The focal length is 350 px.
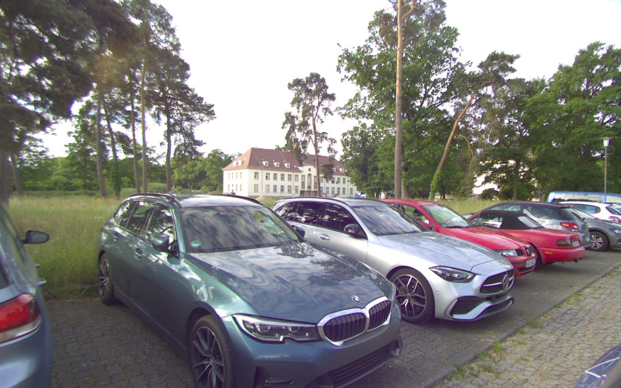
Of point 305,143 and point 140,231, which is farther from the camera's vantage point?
point 305,143

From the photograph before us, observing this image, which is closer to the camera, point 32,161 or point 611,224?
point 611,224

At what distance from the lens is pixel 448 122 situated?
180ft

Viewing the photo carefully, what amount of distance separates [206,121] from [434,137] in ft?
107

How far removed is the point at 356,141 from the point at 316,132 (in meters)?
18.4

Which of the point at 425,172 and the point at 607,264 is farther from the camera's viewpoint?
the point at 425,172

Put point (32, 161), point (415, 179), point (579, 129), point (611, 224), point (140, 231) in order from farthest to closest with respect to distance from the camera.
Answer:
1. point (32, 161)
2. point (579, 129)
3. point (415, 179)
4. point (611, 224)
5. point (140, 231)

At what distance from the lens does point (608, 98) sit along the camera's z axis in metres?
58.8

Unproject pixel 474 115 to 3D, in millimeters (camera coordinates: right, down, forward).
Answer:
(21427, -9785, 45989)

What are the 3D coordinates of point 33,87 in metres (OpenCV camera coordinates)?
(-4.96, -1.83, 6.36)

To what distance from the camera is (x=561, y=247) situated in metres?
7.23

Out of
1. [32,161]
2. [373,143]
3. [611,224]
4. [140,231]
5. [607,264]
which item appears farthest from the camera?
[32,161]

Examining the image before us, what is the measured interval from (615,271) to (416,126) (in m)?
46.4

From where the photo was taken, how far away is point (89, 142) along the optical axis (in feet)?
153

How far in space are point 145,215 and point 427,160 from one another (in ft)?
164

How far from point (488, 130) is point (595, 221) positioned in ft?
118

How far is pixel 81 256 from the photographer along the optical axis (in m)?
5.35

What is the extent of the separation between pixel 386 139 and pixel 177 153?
96.9ft

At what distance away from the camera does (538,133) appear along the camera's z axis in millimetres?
52585

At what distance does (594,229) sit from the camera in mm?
11210

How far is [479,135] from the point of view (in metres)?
47.0

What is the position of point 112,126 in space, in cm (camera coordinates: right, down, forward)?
(-2763, -909, 4964)

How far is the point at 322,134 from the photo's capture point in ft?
197
